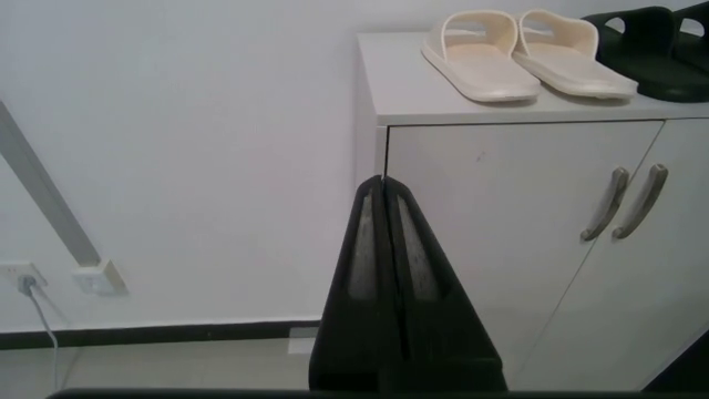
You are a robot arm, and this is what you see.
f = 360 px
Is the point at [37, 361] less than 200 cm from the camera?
Yes.
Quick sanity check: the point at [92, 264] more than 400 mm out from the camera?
Yes.
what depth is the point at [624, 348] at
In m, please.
I'd say 0.613 m.
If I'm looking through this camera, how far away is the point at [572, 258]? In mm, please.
Estimated at 457 mm.
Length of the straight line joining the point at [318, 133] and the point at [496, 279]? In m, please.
Somewhere around 0.384 m.
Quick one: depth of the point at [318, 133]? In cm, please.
Estimated at 65.1 cm.
